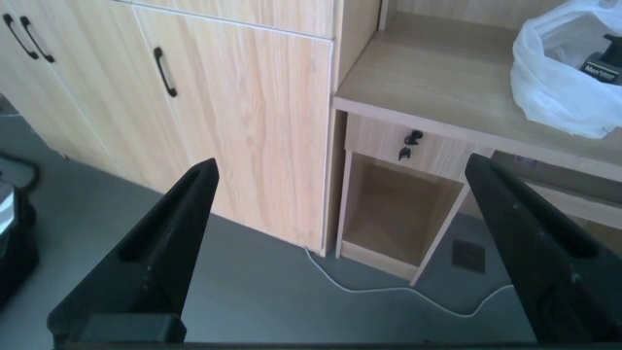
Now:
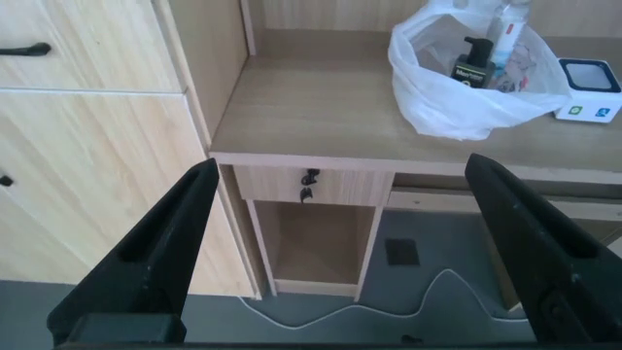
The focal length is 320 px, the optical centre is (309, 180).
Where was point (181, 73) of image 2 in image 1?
[335, 22]
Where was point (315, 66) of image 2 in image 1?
[436, 48]
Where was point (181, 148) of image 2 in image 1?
[312, 89]
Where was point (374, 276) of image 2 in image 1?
[435, 269]
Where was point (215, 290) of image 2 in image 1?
[289, 234]
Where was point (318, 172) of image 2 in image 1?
[421, 135]
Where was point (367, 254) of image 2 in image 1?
[439, 235]
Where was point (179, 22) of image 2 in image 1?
out of view
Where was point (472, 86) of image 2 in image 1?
[601, 80]
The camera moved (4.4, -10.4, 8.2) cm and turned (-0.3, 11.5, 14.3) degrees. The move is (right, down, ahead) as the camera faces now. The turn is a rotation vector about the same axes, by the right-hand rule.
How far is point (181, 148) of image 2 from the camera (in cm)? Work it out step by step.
Same point in image 1: (312, 89)
Lens distortion: small
Without the rotation = (312, 89) rotated by (0.3, -11.5, -14.3) degrees = (224, 95)
Shift in y = 95 - 148 = -53 px
Pixels from centre = 95 - 180 = -85 px
Depth = (focal length * move down - pixels from centre * move ahead) / shift = (320 * (-10.4) - (-85) * 8.2) / (-53) = (-3328 - (-697)) / (-53) = -2631 / (-53) = 49.6 cm
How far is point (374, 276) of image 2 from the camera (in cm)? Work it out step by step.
Same point in image 1: (435, 269)
Lens distortion: small
Without the rotation = (435, 269) rotated by (0.3, -11.5, -14.3) degrees = (382, 238)
Shift in y = 238 - 276 = -38 px
Pixels from centre = 238 - 180 = 58 px
Depth = (focal length * move down - pixels from centre * move ahead) / shift = (320 * (-10.4) - 58 * 8.2) / (-38) = (-3328 - 475.6) / (-38) = -3803.6 / (-38) = 100.1 cm
